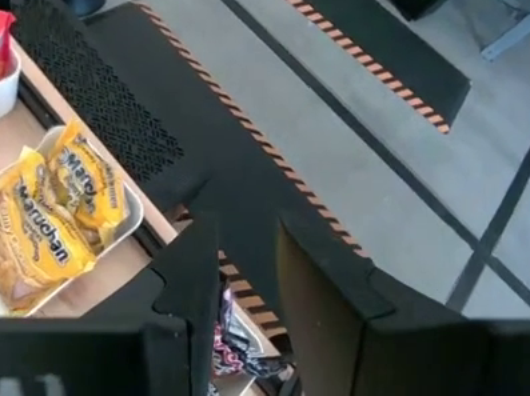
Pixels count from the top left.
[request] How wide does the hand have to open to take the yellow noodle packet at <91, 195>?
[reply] about 59 millimeters
